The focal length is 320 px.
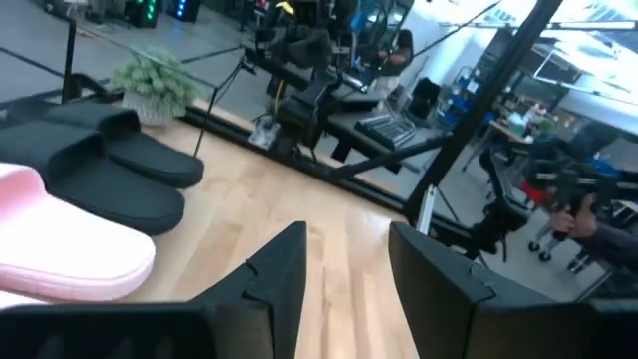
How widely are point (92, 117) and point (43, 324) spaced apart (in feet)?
1.478

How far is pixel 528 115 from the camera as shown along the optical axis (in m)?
4.030

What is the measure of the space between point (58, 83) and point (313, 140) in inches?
94.70

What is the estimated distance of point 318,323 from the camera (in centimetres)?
41.9

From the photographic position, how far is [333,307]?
454 mm

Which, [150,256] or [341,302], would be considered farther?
[341,302]

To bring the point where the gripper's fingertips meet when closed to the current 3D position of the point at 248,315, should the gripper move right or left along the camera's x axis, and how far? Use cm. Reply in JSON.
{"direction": "left", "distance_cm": 2.0}

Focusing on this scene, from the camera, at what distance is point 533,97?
13.325ft

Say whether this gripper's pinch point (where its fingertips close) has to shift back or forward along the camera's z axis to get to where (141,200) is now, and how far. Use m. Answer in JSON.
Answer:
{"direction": "forward", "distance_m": 0.249}

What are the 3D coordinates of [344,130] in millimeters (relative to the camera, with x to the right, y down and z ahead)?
(74, -168, 1040)

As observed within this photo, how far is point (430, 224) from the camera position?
2.451 ft

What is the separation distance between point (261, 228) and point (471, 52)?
13.019 ft

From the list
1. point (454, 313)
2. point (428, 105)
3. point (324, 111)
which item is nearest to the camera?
point (454, 313)

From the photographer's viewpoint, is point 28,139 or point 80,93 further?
point 80,93

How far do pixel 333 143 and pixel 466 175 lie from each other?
3289 millimetres

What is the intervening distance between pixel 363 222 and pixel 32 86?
250.3 centimetres

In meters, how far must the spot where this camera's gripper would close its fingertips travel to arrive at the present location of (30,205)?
0.330

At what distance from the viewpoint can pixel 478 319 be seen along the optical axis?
58mm

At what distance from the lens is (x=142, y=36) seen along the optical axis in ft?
11.759

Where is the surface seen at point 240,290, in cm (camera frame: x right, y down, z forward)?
(-1.5, 2.1, 6.1)

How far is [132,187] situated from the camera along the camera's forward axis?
37.1 centimetres

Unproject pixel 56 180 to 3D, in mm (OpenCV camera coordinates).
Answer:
(-269, -2, 324)

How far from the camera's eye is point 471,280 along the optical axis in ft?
0.216

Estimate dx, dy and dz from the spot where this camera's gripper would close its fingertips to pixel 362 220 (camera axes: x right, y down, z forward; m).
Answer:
(0.078, 0.064, 0.592)

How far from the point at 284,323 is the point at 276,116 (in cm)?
70.7

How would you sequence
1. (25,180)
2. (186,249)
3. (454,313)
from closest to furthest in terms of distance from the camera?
(454,313), (25,180), (186,249)

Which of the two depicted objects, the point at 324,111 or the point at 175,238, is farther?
the point at 324,111
